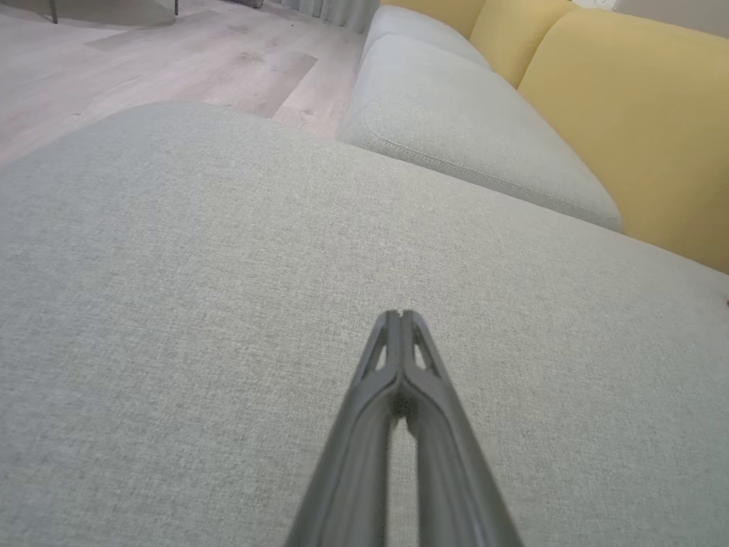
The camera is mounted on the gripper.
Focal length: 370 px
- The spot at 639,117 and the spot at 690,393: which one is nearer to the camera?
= spot at 690,393
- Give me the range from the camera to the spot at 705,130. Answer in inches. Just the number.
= 23.6
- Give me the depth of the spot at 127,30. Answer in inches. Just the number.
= 64.7
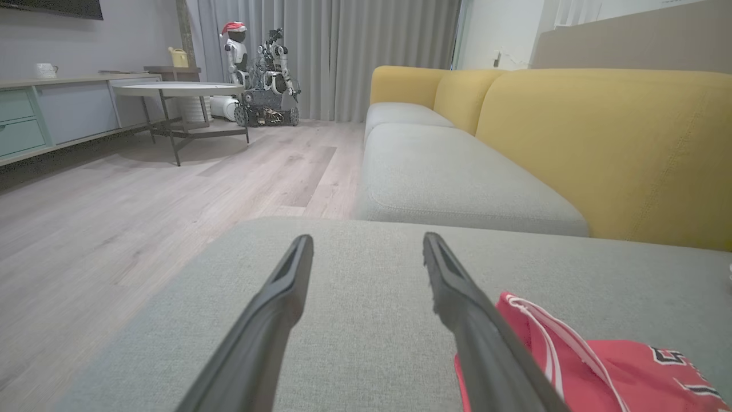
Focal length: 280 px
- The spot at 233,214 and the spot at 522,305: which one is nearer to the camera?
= spot at 522,305
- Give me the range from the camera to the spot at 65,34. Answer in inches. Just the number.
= 67.0
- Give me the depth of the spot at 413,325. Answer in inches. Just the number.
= 11.2
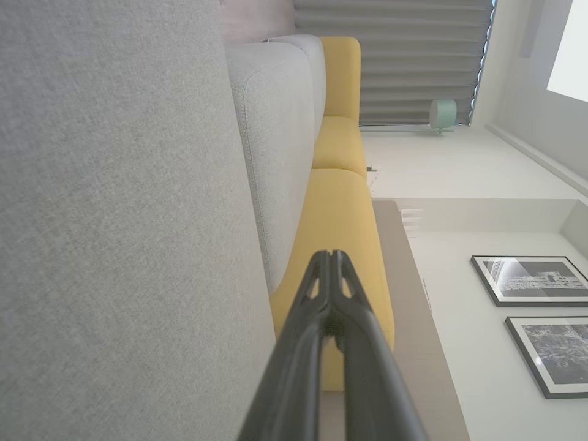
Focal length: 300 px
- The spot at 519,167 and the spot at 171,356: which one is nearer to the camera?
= spot at 171,356
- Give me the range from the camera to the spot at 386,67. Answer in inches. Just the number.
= 131.7
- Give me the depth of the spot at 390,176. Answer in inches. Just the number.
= 92.3
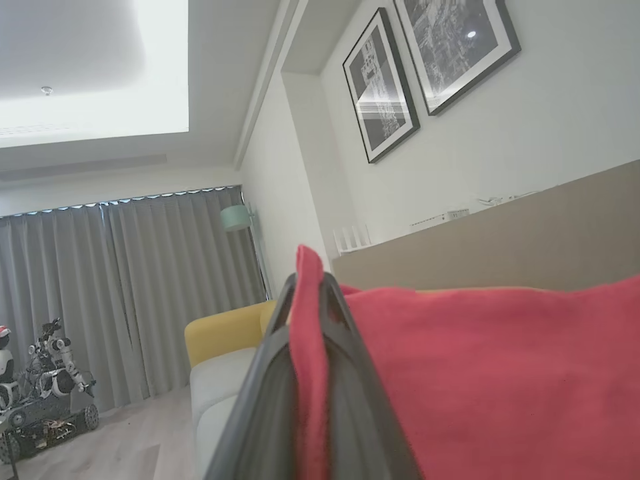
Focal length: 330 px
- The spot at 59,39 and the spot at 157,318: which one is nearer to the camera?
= spot at 59,39
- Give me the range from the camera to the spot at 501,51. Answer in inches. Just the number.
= 42.6
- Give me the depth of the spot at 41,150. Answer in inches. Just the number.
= 108.0
